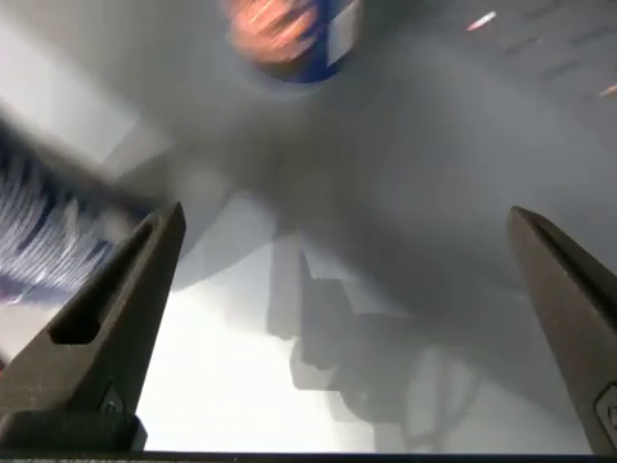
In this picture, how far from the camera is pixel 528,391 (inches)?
8.4 inches.
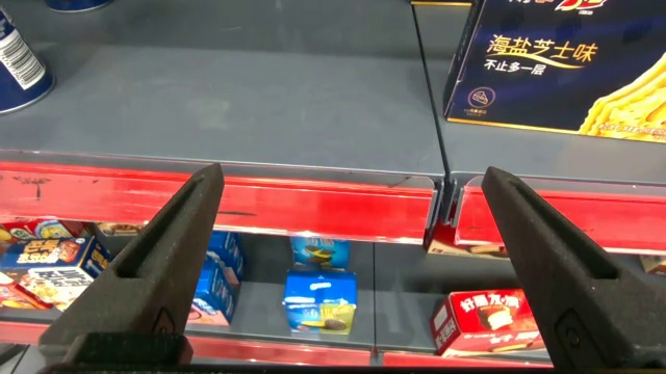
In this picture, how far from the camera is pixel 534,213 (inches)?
3.9 inches.
